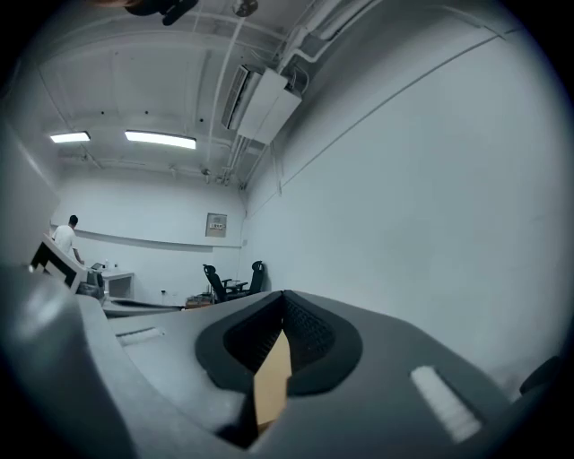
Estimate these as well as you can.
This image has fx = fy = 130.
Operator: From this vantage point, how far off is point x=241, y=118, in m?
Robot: 1.42 meters
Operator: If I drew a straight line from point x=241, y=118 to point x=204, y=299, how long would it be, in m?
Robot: 3.14 meters
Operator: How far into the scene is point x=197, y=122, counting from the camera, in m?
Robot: 1.72 meters
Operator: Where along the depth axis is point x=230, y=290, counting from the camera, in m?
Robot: 2.23 meters
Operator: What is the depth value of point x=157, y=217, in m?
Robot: 2.27 meters
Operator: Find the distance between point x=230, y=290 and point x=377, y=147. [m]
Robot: 2.77 meters
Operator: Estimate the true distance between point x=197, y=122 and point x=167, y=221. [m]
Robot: 2.05 meters
